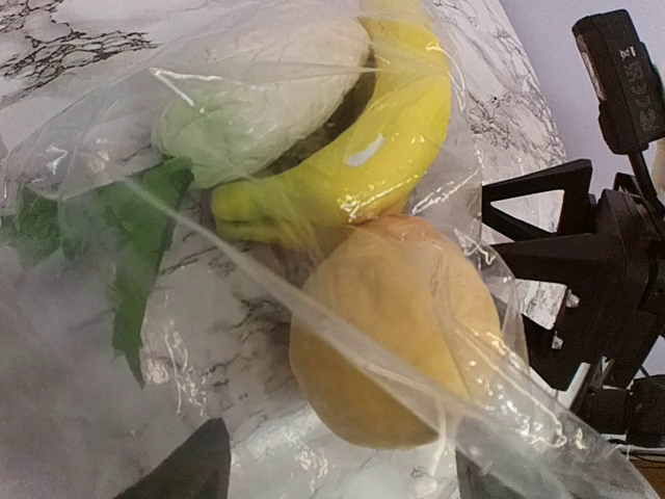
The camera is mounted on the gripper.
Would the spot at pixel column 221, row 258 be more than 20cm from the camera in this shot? no
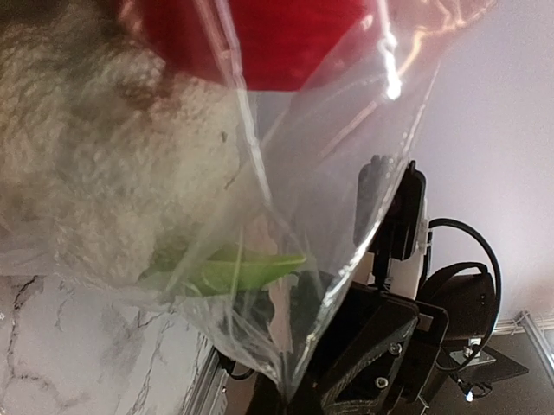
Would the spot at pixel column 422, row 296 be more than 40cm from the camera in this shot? no
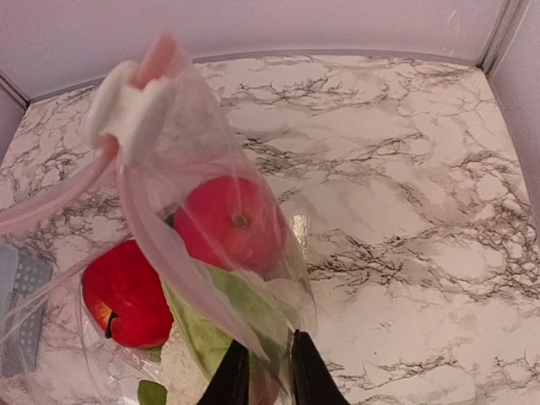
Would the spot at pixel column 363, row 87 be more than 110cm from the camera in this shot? no
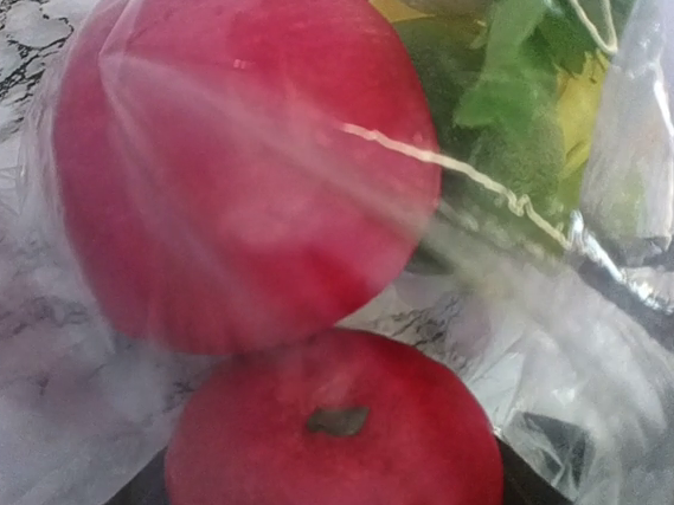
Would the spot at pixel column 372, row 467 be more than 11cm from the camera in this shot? no
